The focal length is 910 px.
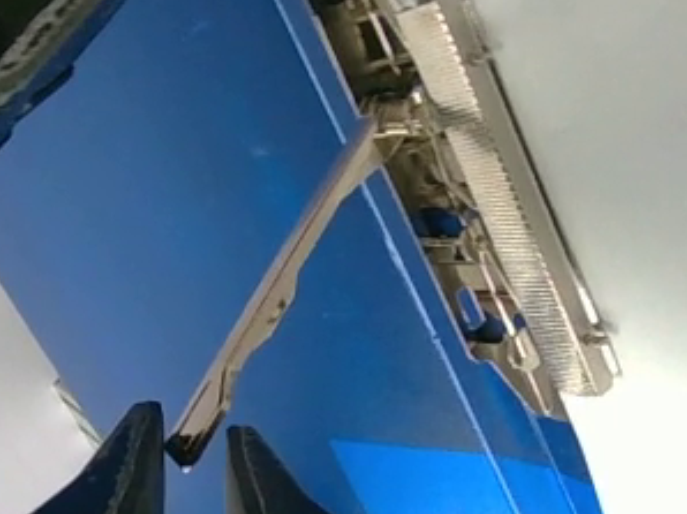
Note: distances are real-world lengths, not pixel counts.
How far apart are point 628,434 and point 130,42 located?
5.85 inches

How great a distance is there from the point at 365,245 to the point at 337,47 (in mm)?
50

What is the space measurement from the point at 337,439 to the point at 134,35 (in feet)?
0.41

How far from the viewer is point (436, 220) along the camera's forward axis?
167mm

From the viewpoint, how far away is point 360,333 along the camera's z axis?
220 millimetres

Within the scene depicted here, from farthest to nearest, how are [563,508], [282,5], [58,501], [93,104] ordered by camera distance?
[93,104] → [563,508] → [282,5] → [58,501]

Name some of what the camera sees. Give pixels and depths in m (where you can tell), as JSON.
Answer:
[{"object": "raised metal clip lever", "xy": [282, 284]}, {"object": "clip bar", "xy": [478, 206], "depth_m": 0.156}]

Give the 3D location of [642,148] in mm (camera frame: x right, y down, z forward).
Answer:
(38, -14, 127)

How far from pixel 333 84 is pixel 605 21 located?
0.207ft

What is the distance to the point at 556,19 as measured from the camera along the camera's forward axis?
12.6 centimetres

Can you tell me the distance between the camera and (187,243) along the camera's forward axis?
0.852 ft

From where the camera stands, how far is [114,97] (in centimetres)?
25.1

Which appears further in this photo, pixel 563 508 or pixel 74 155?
pixel 74 155

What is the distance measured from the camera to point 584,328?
15.3 centimetres

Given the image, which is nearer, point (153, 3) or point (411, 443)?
point (153, 3)

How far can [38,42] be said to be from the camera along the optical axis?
9.7cm

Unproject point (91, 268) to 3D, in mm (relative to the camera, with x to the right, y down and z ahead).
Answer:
(-90, 4, 313)

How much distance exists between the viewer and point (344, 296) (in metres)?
0.22
